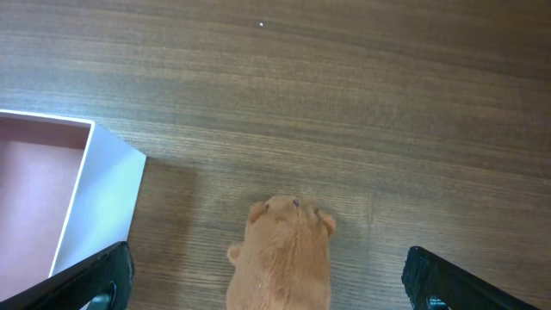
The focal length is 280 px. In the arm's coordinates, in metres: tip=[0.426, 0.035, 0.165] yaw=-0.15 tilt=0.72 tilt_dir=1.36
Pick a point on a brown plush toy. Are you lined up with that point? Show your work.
Brown plush toy: at (280, 258)
Where the gripper would land if lowered straight down: (264, 246)
Gap right in the image ≈ 0.010 m
Gap up in the image ≈ -0.008 m
Image right, in the arm's axes = (cos(yaw), sin(yaw)) = (cos(-0.15), sin(-0.15)) = (0.989, -0.149)
Image up, in the arm's axes = (-sin(yaw), cos(yaw)) = (0.149, 0.989)
Move = gap right * image right + gap up * image up = 0.010 * (0.989, -0.149) + (-0.008) * (0.149, 0.989) = (0.009, -0.009) m
New position = tip + move = (0.426, 0.035) + (0.009, -0.009) = (0.435, 0.026) m
Distance to move = sqrt(0.009^2 + (-0.009)^2) = 0.013 m
Lined up (within 0.02 m)? 0.013 < 0.02, so yes
